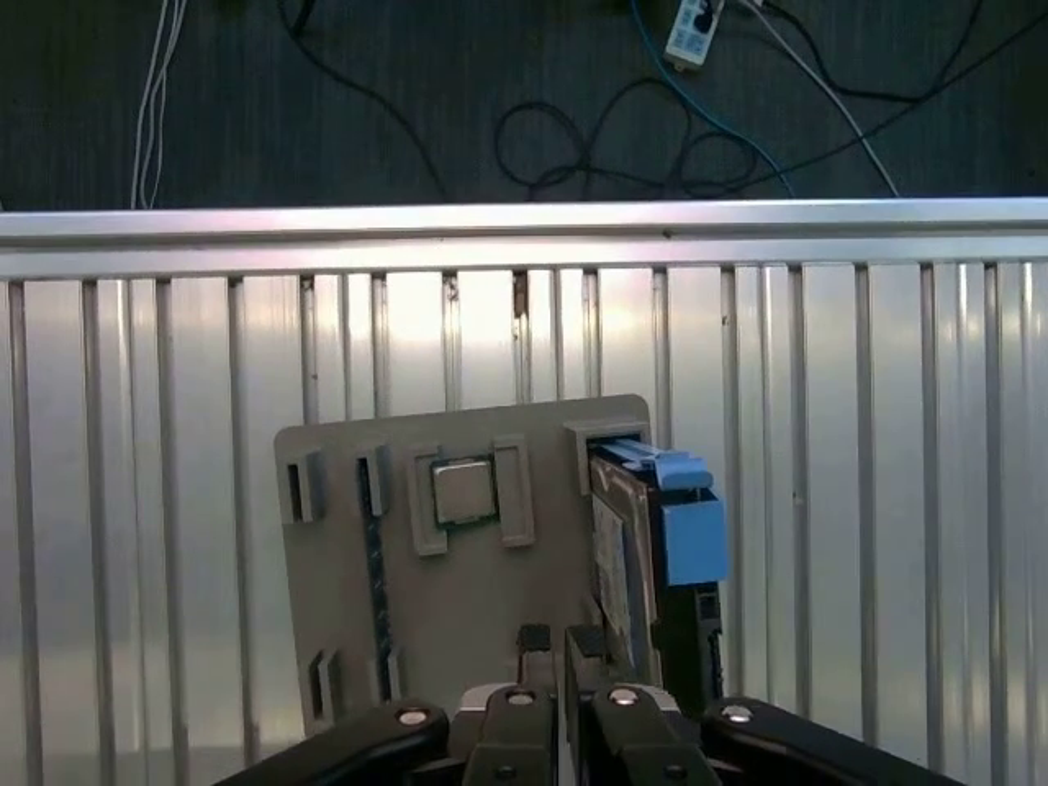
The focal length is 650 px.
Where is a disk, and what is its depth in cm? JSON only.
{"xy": [631, 541], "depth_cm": 24.0}
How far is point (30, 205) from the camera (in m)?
1.177
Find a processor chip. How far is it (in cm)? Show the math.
Position in the image: (464, 488)
Endpoints: (461, 461), (467, 523)
Apparent span = √((467 - 461)² + (523 - 461)²) = 62 px
True span ≈ 3.4 cm
Distance from the camera = focal length × true span / apparent span = 650 × 3.4 / 62 = 35.6 cm
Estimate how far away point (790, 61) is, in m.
1.225
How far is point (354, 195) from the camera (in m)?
1.191
